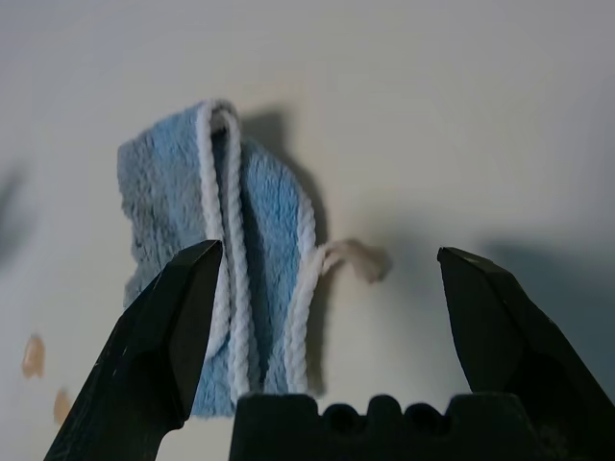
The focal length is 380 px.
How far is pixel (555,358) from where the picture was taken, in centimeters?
7.5 centimeters
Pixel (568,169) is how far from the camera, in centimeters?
12.9 centimeters
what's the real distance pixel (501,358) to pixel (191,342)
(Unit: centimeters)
7.3 centimeters
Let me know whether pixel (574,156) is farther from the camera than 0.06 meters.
yes
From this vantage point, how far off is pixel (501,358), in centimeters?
8.6 centimeters
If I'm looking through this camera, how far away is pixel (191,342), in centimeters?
9.2 centimeters
